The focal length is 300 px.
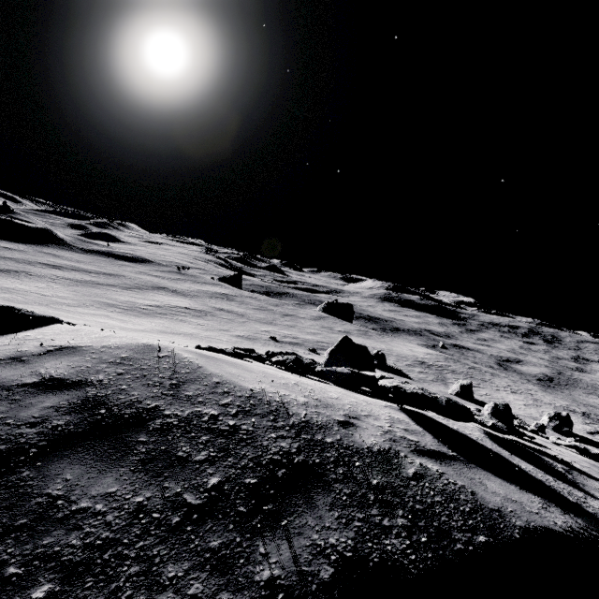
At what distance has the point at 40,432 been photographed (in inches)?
124

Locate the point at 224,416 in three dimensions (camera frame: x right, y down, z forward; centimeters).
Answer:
(-99, 153, 395)

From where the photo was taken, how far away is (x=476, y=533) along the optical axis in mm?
3021

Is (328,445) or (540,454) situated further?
(540,454)

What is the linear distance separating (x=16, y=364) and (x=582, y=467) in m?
10.8

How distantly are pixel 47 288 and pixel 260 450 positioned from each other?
186ft

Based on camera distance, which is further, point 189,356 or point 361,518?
point 189,356

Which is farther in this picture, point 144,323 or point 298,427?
point 144,323

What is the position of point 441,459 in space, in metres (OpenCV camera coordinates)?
(2.00, 2.25, 4.23)

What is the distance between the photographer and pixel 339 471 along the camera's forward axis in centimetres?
344

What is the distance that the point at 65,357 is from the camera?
4492 mm

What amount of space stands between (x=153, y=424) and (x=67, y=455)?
824 mm

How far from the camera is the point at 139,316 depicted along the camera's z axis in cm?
3997

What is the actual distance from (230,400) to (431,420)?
4354 mm

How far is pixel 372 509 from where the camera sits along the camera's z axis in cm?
305

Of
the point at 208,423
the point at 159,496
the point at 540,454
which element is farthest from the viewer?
the point at 540,454

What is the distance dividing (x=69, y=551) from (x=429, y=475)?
3590 mm

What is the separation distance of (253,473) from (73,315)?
35.5m

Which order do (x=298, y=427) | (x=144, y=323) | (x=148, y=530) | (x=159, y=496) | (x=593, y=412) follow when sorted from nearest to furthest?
(x=148, y=530)
(x=159, y=496)
(x=298, y=427)
(x=144, y=323)
(x=593, y=412)

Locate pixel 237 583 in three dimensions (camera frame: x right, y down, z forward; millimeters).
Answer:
(-464, 2119, 2234)

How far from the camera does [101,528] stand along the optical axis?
2406 mm

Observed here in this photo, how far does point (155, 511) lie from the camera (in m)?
2.61

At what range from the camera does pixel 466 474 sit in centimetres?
395
